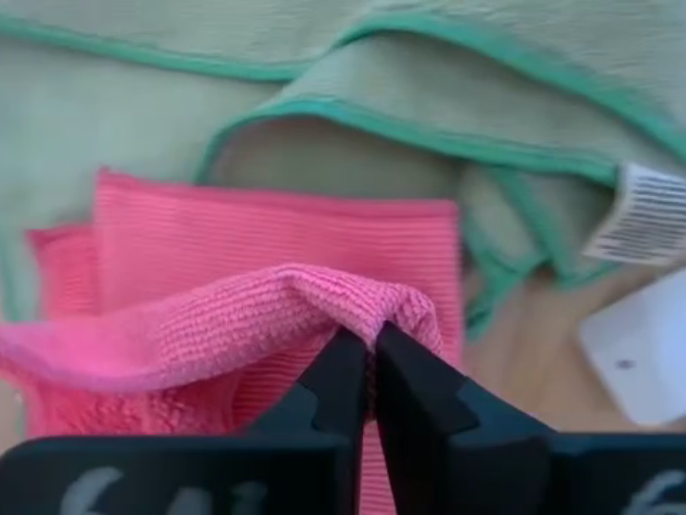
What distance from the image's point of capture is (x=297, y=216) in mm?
137

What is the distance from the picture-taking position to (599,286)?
0.470ft

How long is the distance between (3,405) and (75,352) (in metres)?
0.087

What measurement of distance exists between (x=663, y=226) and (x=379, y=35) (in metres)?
0.093

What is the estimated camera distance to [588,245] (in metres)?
0.134

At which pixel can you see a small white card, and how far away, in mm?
[678,341], 140 mm

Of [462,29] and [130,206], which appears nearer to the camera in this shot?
[462,29]

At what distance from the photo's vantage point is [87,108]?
177mm

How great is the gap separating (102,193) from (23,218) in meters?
0.048

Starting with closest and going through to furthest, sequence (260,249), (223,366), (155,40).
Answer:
(223,366) → (260,249) → (155,40)

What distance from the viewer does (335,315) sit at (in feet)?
0.332

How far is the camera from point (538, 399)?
0.477ft

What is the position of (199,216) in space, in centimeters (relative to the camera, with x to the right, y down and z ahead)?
(-4.6, -1.3, 14.5)

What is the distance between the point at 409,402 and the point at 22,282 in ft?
0.566

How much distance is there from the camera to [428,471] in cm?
6.5

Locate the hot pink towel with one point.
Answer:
(275, 266)

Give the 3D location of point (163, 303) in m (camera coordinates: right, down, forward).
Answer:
(-0.048, 0.012, 0.120)

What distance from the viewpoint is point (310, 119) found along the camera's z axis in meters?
0.159

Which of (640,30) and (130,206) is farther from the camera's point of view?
(130,206)
